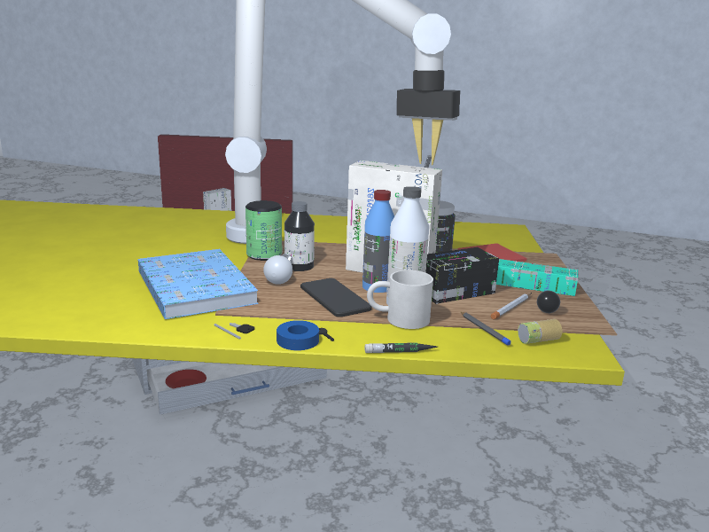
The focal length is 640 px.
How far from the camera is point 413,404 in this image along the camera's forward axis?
223.3 centimetres

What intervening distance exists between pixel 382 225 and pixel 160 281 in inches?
15.90

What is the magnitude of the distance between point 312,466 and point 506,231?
898mm

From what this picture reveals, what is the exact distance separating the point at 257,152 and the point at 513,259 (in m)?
0.587

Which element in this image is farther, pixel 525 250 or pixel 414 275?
pixel 525 250

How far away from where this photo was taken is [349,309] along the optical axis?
1098 millimetres

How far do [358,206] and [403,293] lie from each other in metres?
0.270

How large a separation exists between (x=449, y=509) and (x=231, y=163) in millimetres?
1093

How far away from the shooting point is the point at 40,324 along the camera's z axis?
3.376ft

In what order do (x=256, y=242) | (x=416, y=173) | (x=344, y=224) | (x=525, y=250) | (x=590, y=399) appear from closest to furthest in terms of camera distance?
(x=416, y=173), (x=256, y=242), (x=525, y=250), (x=344, y=224), (x=590, y=399)

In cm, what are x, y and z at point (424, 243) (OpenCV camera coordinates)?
(11.7, -3.8, 108.7)

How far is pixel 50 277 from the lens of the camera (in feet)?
3.967

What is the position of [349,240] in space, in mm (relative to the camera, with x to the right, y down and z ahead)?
(-10, -50, 1270)

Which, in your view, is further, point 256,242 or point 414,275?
point 256,242

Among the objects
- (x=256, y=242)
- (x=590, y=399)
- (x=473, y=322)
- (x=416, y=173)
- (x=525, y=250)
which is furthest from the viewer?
(x=590, y=399)

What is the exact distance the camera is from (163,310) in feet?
3.456

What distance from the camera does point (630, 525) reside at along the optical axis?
1.721m

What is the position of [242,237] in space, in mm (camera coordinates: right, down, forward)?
(-246, -63, 1415)

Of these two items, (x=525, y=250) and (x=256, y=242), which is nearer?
(x=256, y=242)

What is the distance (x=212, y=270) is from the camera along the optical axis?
1.194m

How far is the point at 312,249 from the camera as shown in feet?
4.198

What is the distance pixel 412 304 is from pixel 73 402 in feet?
5.216

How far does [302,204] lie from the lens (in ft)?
4.110
